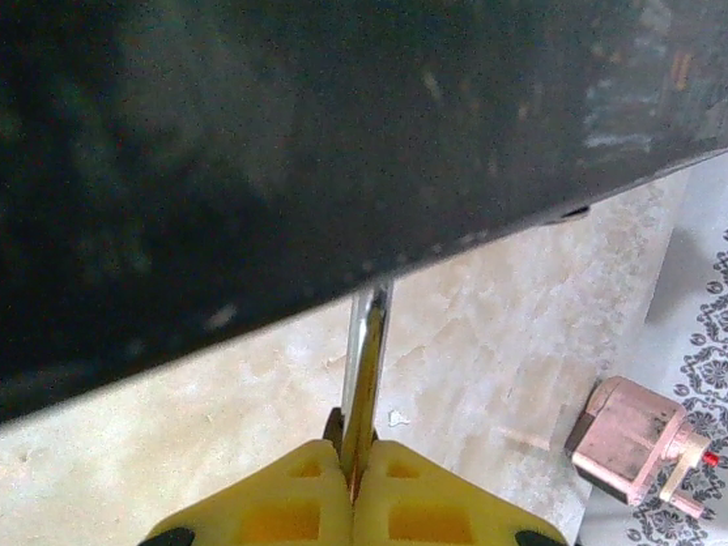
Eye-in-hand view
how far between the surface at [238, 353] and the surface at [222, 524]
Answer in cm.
I get 7.4 centimeters.
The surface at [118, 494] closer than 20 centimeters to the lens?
Yes.
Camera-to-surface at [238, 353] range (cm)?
Depth: 13.5 centimeters.
